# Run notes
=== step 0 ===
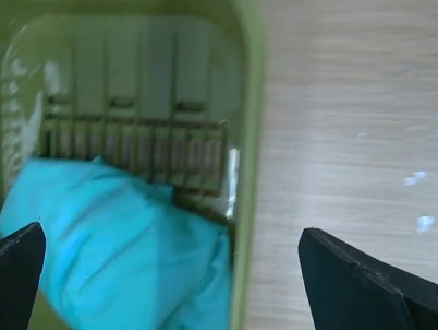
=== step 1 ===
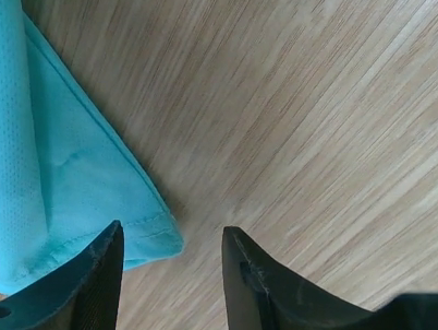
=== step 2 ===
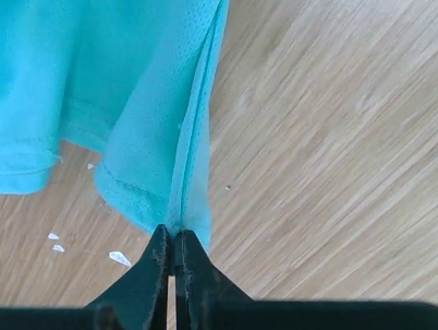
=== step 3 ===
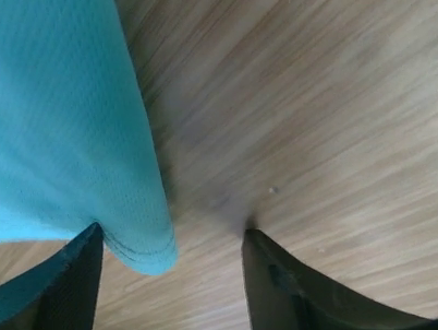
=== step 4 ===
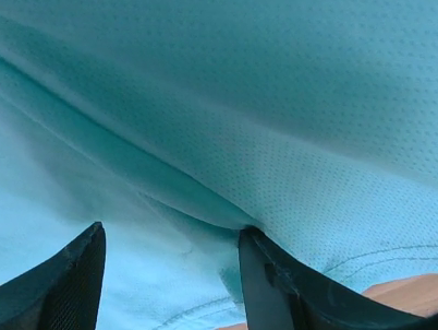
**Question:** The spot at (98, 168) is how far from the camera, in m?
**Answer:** 0.133 m

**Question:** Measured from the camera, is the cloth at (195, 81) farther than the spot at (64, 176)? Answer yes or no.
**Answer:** no

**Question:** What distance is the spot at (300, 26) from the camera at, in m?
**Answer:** 0.091 m

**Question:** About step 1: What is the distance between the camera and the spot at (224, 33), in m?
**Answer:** 0.121 m

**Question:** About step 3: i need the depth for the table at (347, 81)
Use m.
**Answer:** 0.092 m

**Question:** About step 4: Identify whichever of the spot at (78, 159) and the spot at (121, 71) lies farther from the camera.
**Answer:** the spot at (78, 159)

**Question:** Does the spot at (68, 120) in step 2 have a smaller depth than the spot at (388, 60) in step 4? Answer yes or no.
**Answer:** no

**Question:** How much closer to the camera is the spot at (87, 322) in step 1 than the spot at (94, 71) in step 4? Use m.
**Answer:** 0.023 m

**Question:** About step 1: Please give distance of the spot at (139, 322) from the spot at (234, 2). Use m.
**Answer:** 0.164 m

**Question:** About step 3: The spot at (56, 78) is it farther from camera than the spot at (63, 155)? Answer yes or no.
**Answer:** no

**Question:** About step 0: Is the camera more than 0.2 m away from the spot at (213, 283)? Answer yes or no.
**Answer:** yes

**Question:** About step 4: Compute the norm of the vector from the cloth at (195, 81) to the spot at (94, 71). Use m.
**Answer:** 0.026 m

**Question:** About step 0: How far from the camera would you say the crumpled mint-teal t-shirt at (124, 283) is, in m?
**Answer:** 0.350 m

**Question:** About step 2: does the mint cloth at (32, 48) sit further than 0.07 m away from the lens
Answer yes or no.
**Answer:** yes

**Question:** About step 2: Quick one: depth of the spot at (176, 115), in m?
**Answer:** 0.158 m

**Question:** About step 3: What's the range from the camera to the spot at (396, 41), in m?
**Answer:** 0.084 m

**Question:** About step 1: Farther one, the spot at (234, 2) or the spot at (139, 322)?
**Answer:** the spot at (139, 322)

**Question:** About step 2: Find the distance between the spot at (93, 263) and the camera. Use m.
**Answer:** 0.277 m

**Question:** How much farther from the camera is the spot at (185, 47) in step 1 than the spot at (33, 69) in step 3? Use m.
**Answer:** 0.036 m

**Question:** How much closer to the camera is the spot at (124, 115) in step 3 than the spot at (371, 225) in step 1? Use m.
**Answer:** 0.061 m

